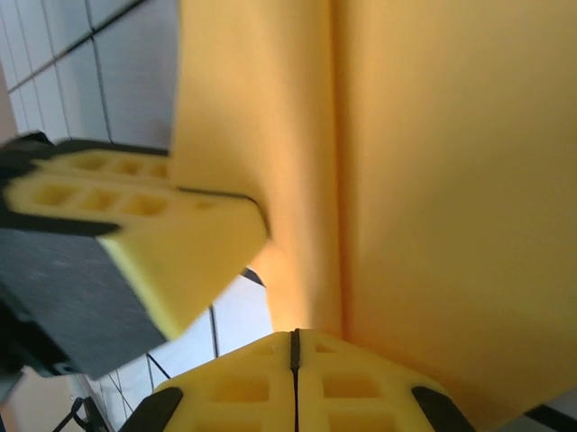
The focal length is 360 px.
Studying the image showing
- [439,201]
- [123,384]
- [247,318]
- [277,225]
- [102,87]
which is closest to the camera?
[439,201]

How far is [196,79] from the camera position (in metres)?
0.092

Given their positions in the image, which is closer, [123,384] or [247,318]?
[247,318]

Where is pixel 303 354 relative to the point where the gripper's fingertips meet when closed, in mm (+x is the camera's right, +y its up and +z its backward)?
(1, 6, 17)

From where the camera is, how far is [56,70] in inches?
10.41

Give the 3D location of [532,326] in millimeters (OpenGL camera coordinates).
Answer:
(42, -18, -61)

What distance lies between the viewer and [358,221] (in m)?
0.084

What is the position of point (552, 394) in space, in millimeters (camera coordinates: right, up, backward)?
(45, -30, -61)

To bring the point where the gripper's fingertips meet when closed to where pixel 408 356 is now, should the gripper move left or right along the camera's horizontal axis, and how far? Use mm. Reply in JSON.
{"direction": "right", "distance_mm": 26}

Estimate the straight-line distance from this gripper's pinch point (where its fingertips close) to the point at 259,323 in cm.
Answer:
3.6

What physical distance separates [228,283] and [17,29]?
1.285 ft

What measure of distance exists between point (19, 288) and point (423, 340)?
0.312ft

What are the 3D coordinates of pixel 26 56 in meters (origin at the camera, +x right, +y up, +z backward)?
(-0.248, 0.155, -0.334)

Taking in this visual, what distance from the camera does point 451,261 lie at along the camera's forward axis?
6.9cm

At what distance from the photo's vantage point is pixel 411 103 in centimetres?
6.8

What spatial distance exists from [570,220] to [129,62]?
17.4cm

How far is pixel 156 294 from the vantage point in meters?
0.085

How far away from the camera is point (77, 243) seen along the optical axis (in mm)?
77

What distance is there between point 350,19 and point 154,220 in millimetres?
62

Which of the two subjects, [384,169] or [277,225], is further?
[277,225]

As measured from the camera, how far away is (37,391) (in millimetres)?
672

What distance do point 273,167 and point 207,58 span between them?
0.032m

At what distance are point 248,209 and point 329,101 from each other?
1.39 inches

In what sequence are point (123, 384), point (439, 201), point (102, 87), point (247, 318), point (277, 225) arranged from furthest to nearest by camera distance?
point (123, 384)
point (102, 87)
point (247, 318)
point (277, 225)
point (439, 201)

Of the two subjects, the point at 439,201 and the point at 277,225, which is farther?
the point at 277,225

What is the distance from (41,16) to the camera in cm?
26.2

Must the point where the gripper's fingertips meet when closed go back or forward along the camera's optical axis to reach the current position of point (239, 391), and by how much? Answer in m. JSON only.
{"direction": "back", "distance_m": 0.021}
